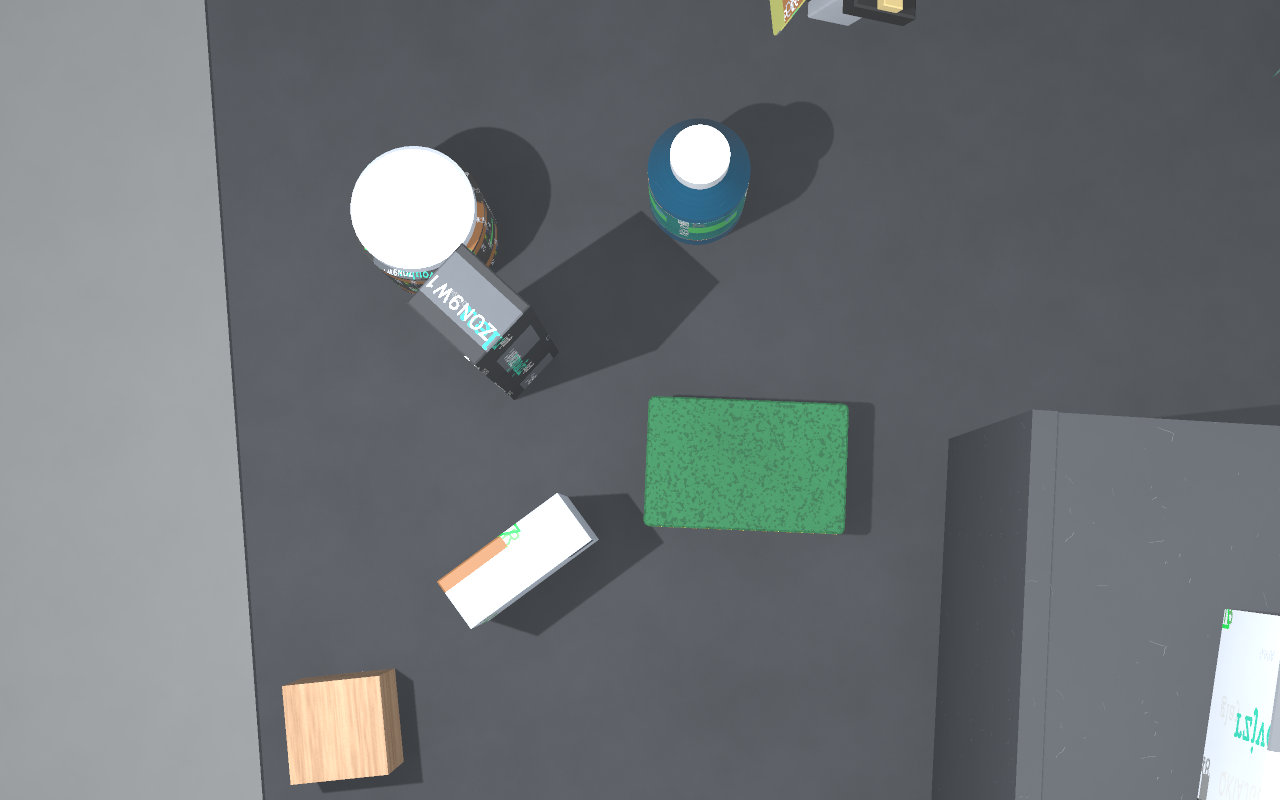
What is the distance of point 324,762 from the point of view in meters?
0.89

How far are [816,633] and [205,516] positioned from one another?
789mm

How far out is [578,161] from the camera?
3.162 feet

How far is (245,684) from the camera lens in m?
1.54

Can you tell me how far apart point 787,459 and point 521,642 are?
0.584ft

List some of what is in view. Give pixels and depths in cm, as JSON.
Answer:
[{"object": "box", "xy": [485, 321], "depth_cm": 76.1}, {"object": "bottle", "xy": [698, 180], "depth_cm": 84.9}]

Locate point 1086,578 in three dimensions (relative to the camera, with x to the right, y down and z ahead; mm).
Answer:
(188, 75, 722)

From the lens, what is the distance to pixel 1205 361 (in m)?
0.95

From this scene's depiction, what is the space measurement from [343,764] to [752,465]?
0.27 meters

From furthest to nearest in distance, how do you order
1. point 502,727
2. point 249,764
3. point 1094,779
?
point 249,764, point 502,727, point 1094,779

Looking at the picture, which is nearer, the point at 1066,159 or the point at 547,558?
the point at 547,558

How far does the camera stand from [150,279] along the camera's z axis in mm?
1575

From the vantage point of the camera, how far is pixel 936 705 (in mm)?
934

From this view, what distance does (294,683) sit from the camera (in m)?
0.90

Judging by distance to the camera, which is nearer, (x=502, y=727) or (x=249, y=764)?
(x=502, y=727)

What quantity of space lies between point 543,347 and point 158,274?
31.24 inches

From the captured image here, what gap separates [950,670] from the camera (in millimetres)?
896

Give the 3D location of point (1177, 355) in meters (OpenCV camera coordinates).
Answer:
(0.297, -0.025, 0.949)
